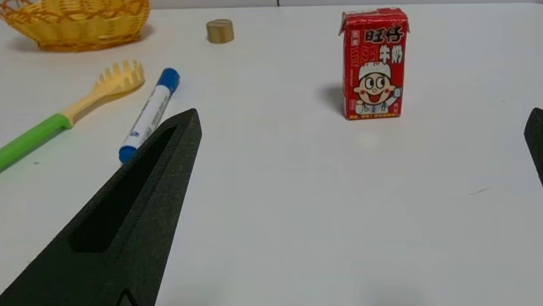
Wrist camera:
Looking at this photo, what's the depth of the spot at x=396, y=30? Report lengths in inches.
around 12.4 in

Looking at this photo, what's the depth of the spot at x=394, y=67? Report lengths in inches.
around 13.1 in

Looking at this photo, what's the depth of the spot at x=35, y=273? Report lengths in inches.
around 2.9 in

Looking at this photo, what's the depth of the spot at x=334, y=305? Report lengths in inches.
around 8.7 in

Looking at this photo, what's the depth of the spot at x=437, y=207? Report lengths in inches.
around 10.6 in

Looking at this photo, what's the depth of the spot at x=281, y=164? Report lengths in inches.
around 12.8 in

